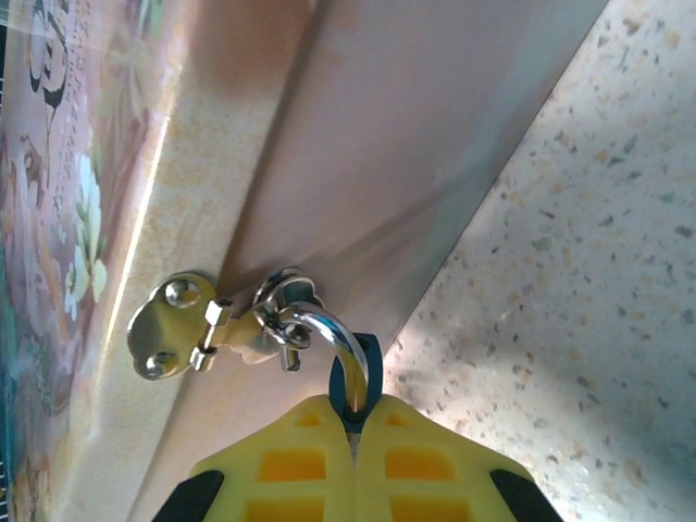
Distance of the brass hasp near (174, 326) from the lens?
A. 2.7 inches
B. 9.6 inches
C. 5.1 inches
A

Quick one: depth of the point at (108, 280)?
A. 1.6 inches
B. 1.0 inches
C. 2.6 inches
C

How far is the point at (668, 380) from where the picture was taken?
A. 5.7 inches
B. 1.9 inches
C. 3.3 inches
C

